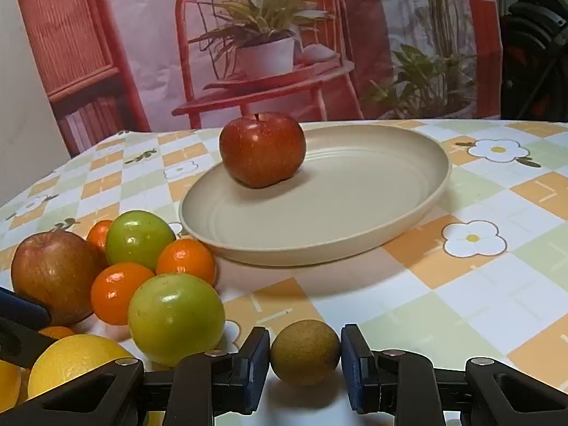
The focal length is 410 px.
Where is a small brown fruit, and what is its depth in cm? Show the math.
Pixel: (305, 352)
Opposite edges: (305, 319), (305, 386)
Size in pixels = 386 - 319 = 67 px
Physical size: about 2.4 cm
Depth = focal length * physical size / size in pixels = 410 * 2.4 / 67 = 14.7 cm
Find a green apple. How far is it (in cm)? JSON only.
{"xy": [177, 317], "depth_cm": 17.4}
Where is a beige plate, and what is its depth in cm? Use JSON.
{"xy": [378, 208], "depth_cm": 27.5}
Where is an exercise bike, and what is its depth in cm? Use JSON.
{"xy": [544, 58], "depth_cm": 98.0}
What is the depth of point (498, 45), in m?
1.054
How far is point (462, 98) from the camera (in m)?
1.120
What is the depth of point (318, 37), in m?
0.917
